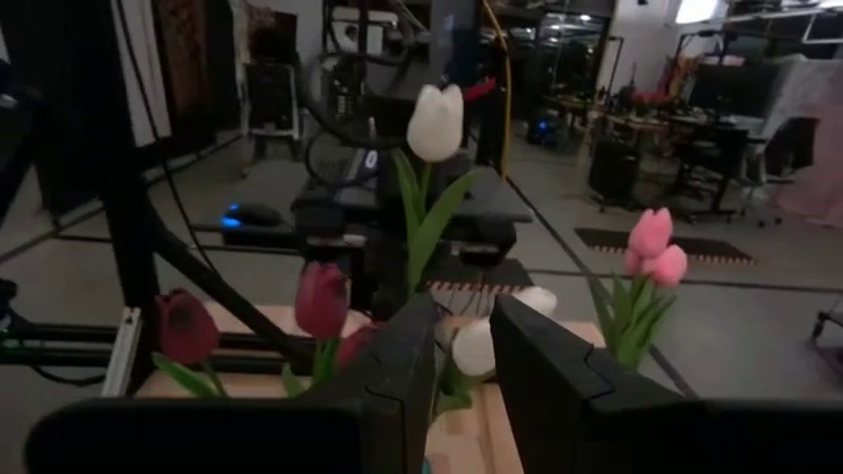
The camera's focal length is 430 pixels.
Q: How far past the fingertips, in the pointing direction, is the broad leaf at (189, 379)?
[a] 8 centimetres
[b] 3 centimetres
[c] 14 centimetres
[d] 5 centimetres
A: c
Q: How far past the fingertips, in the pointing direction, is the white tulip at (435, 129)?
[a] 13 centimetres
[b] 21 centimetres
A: b
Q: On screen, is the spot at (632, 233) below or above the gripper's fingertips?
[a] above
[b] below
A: a
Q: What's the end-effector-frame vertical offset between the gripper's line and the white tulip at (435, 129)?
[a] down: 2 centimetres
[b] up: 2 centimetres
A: b
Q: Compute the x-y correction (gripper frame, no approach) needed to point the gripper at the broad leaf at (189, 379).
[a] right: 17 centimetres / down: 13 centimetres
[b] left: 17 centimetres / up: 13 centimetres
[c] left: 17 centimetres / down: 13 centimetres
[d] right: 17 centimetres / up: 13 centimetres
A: c
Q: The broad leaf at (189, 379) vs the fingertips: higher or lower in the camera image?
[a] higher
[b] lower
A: b
